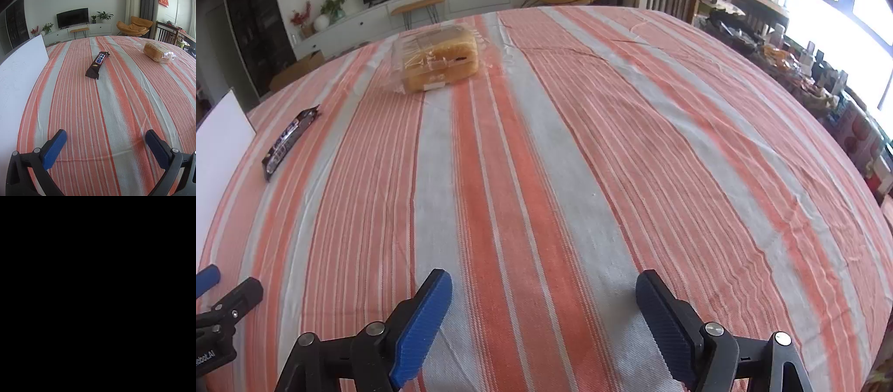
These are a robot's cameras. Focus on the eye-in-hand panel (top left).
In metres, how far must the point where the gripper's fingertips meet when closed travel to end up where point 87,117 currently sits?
0.030

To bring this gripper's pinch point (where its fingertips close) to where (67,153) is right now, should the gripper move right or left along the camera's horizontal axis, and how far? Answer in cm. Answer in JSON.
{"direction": "left", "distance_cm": 5.0}

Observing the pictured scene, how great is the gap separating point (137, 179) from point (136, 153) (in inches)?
1.38

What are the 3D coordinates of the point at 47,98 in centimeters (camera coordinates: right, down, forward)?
(-9.6, -0.1, 15.7)

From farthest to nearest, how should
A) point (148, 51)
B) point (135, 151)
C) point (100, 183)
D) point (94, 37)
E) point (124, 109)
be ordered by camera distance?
point (94, 37)
point (148, 51)
point (124, 109)
point (135, 151)
point (100, 183)

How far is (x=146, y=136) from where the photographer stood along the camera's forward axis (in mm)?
98

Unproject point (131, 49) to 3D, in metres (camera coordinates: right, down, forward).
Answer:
(0.112, -0.172, 0.279)

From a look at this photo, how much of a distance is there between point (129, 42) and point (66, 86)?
1.115 ft

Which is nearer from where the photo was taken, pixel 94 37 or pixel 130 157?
pixel 130 157

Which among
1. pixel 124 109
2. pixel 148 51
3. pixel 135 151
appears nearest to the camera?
pixel 135 151

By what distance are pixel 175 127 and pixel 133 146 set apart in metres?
0.078

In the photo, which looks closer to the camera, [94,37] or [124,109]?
[124,109]

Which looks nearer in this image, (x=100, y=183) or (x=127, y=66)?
(x=100, y=183)

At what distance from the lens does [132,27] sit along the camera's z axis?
1557 mm

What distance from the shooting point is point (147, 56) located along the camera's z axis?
0.244m

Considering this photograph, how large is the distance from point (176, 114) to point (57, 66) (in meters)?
0.292

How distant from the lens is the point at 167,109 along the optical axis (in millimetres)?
125

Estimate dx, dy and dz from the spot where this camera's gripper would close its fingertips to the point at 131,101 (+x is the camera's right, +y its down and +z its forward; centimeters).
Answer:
(4.2, -3.8, 1.2)

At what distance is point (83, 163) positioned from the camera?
89mm

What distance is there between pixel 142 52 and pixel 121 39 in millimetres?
163

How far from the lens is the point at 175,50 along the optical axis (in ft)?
1.162

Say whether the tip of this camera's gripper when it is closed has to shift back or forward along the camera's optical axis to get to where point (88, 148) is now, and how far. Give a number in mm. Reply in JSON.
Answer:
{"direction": "back", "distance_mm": 27}

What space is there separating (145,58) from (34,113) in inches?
12.43

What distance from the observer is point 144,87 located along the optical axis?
159 millimetres

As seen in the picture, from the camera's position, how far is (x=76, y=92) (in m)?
0.159

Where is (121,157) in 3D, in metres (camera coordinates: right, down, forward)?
(0.026, 0.070, 0.090)

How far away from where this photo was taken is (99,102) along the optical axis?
0.143 m
